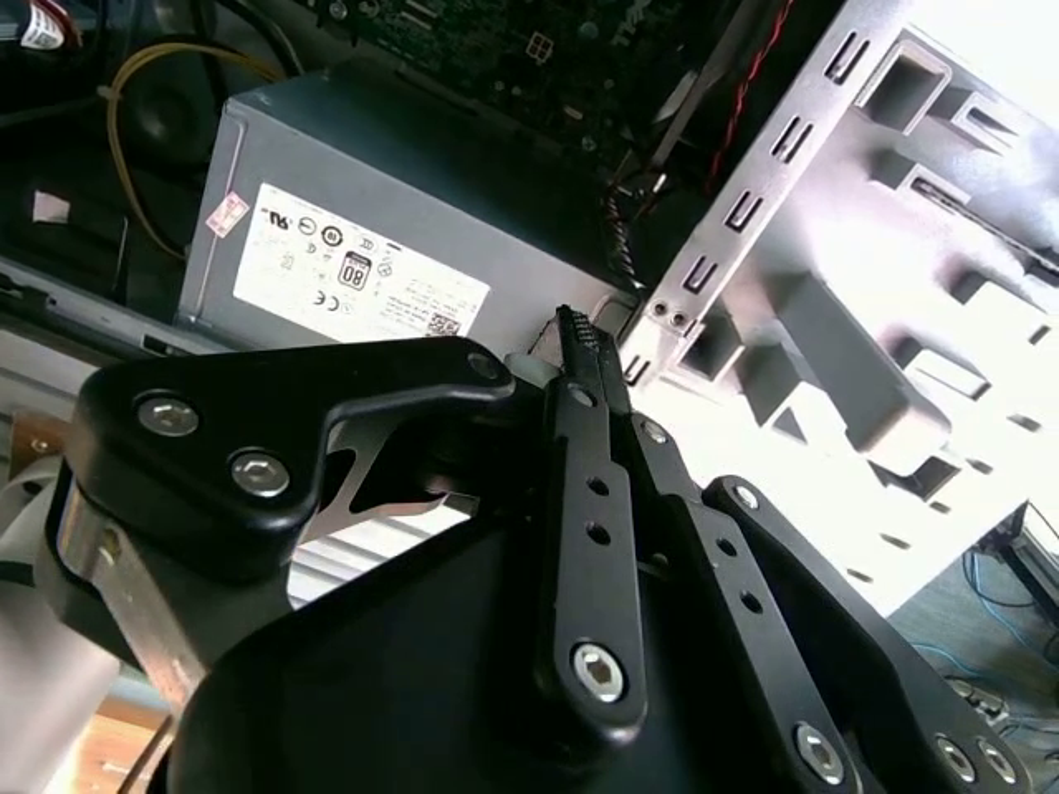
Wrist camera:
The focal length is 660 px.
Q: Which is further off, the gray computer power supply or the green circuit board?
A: green circuit board
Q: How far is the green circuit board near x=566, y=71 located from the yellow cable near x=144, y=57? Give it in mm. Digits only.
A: 184
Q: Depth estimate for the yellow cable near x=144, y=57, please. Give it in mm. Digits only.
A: 276
